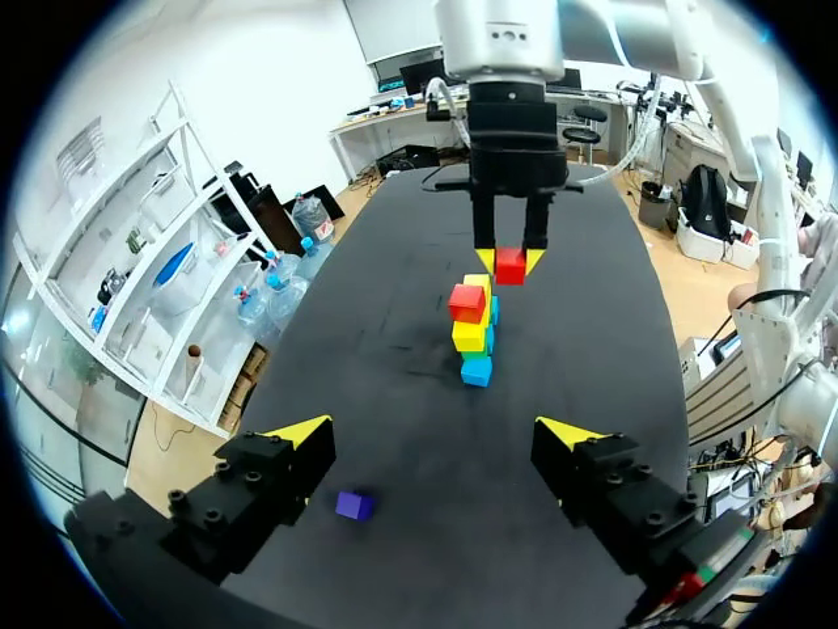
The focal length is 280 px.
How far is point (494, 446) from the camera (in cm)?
29.1
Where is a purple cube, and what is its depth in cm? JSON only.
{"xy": [354, 505], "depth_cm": 25.3}
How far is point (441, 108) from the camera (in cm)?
18.7
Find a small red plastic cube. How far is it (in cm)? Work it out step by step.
Position in the image: (466, 302)
Edges: (449, 302), (485, 305)
Size in pixels = sqrt((485 - 449)**2 + (305 - 302)**2) = 36 px
Physical size ~ 3.6 cm
Distance from the camera = focal length * physical size / size in pixels = 280 * 3.6 / 36 = 28.0 cm
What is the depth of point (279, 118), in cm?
173.0
